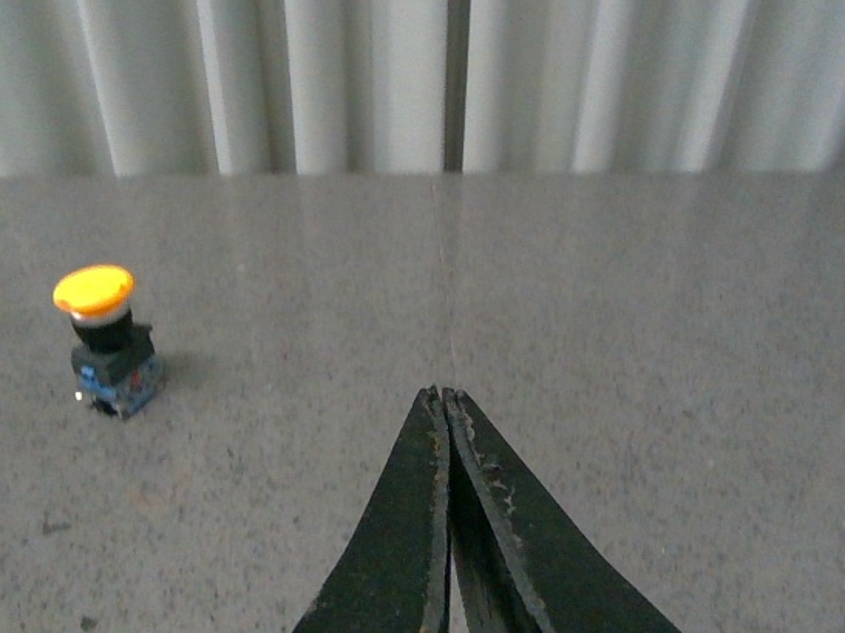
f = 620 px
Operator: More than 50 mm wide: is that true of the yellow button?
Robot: No.
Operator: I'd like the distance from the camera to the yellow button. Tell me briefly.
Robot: The yellow button sits about 304 mm away.
